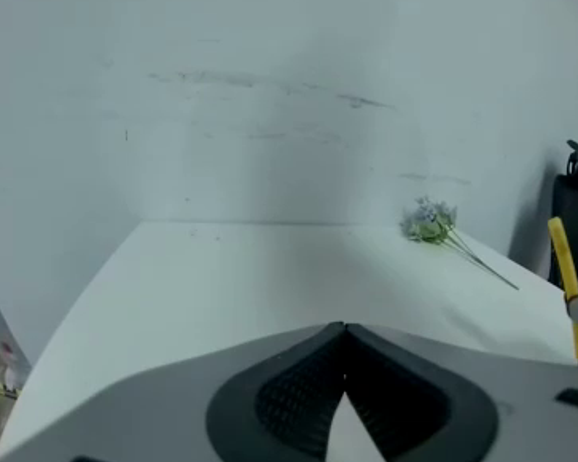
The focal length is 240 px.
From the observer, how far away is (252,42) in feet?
1.250

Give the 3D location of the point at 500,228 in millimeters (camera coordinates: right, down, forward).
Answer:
(790, 10, 692)

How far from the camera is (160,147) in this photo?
1.438 ft

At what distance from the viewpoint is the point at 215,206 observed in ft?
1.642

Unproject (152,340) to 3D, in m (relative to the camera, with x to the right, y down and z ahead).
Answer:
(-0.143, 0.112, 0.235)

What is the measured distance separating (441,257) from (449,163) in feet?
0.948

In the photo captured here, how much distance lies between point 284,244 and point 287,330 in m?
0.205

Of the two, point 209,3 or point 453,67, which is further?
point 453,67

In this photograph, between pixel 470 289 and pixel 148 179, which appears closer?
pixel 470 289

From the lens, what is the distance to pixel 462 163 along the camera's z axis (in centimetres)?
54.9

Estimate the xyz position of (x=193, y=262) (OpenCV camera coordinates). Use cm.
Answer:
(-14.7, 4.9, 37.4)

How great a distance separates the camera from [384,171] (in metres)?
0.523

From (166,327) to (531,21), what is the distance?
1246mm

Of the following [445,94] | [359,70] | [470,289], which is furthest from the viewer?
[445,94]

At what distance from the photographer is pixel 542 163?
2.024 feet

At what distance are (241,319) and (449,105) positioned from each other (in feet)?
2.145

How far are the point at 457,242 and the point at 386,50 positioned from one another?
1.625 feet

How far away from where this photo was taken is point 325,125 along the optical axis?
46.4cm

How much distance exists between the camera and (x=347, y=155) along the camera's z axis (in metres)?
0.496

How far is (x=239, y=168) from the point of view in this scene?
477 mm

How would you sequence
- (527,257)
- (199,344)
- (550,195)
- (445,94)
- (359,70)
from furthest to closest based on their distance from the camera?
(527,257)
(550,195)
(445,94)
(359,70)
(199,344)

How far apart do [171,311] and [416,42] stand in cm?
68.6

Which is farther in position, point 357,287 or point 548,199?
point 548,199
